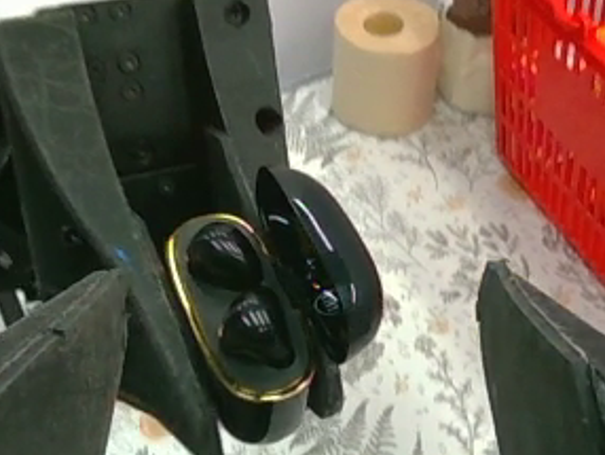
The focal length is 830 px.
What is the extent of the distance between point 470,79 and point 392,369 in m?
0.33

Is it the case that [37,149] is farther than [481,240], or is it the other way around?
[481,240]

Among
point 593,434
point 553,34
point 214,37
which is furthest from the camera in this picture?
point 553,34

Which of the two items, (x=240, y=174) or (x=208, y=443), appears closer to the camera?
(x=208, y=443)

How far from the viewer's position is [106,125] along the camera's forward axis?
236mm

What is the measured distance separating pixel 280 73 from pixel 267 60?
2.417ft

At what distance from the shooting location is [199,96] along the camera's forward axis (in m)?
0.23

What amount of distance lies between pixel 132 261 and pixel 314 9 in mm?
768

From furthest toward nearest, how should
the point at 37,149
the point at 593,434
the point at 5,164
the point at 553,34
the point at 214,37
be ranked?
the point at 553,34, the point at 5,164, the point at 214,37, the point at 37,149, the point at 593,434

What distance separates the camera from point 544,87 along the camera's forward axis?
0.67m

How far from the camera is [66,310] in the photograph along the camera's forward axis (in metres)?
0.12

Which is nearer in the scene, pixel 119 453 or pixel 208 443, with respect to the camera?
pixel 208 443

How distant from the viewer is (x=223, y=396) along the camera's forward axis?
0.18 meters

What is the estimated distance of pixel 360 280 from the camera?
0.17 metres

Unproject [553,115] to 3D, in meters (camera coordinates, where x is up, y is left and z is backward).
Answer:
(0.092, -0.206, -0.677)

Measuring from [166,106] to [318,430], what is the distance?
448 millimetres

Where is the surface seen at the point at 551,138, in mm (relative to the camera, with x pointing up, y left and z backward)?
(76, -210, -698)

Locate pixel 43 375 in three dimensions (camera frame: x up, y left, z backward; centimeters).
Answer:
(-1.8, 3.2, -10.4)

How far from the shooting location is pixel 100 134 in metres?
0.21

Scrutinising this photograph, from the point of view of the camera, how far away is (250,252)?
190mm

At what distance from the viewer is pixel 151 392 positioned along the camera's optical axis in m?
0.19

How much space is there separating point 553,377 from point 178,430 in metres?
0.10

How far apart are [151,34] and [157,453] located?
18.41 inches
